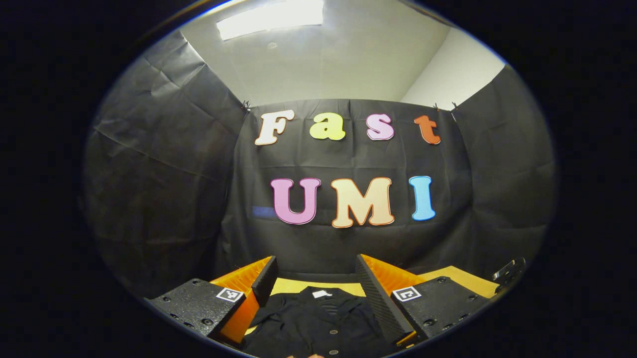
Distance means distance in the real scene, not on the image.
The straight-line distance between the spot at pixel (396, 72) and the spot at pixel (332, 169) is 185.6 cm.
Between the spot at pixel (316, 86) and the spot at pixel (396, 72), the object deeper in the scene is the spot at pixel (316, 86).
The 3D distance between the spot at pixel (314, 70) and the spot at pixel (188, 165) comes to 196.4 cm.
From the lens, the spot at pixel (332, 186) is about 85.2 cm away.
Judging by eye, the spot at pixel (314, 70) is 161.1 cm from the camera.
